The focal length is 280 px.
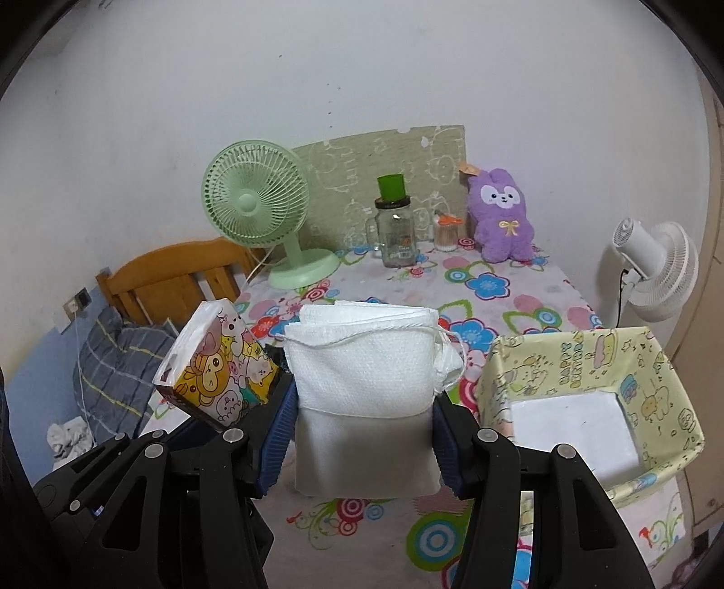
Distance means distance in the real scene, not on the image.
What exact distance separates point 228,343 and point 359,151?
1.969 ft

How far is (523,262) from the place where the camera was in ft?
1.66

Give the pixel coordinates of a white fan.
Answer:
(657, 268)

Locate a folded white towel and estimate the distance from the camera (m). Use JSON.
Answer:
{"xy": [362, 381], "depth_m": 0.096}

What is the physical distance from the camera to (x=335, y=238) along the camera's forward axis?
0.71 meters

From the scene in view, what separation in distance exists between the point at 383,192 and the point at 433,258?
180 millimetres

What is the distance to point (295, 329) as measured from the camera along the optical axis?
0.350 ft

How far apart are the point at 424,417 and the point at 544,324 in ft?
1.19

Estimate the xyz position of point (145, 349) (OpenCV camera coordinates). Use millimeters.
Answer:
(-763, 138, 771)

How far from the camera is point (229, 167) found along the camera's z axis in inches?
16.00

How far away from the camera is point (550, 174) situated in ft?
1.69

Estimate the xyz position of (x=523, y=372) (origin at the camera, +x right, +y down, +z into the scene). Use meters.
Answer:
(0.154, 0.058, 0.226)

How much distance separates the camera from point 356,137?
1.822ft

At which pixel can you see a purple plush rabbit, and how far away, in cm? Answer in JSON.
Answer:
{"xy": [502, 217], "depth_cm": 49.3}

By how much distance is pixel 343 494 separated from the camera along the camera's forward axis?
0.10 m

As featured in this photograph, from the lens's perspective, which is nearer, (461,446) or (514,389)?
(461,446)

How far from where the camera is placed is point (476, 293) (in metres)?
0.45

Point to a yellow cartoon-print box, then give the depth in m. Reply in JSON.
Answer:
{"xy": [570, 362], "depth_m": 0.209}

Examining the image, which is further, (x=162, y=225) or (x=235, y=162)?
(x=162, y=225)

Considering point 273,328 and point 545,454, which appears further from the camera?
point 273,328

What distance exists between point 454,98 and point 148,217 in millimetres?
983
